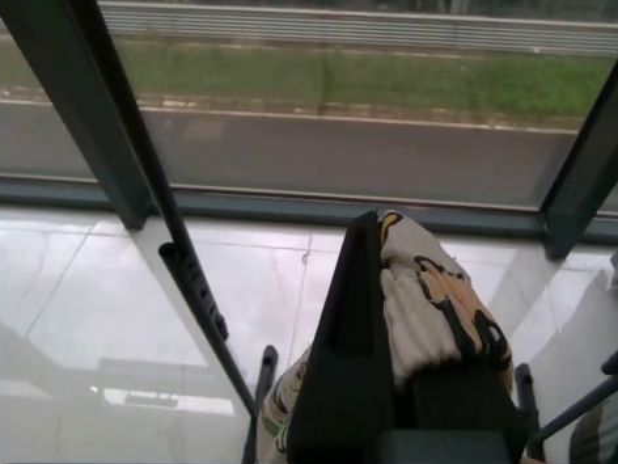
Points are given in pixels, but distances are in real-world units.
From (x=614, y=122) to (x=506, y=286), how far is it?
1.911 feet

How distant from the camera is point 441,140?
52.39 inches

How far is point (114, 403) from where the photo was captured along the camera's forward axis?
1214 millimetres

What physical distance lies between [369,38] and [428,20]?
0.16 metres

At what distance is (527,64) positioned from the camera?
1.11m

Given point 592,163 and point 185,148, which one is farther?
point 185,148

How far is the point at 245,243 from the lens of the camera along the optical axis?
153.8cm

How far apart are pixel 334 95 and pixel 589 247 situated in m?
1.05

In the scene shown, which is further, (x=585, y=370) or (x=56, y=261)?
(x=56, y=261)

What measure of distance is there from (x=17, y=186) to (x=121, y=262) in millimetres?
571

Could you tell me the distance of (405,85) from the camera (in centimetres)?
121.0

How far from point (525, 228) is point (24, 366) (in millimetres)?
1655

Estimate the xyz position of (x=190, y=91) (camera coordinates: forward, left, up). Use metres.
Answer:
(1.327, 0.359, 0.430)

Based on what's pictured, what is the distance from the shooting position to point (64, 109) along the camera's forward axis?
1240mm

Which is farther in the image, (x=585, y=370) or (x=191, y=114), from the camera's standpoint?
(x=191, y=114)

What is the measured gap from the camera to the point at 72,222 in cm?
164.3

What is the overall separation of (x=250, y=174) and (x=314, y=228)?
0.988 ft

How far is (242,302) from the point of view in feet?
4.56

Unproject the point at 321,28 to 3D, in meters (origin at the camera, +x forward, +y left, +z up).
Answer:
(1.121, -0.034, 0.537)

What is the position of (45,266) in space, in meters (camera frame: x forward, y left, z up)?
(1.520, 0.901, -0.119)

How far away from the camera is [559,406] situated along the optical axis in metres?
1.12
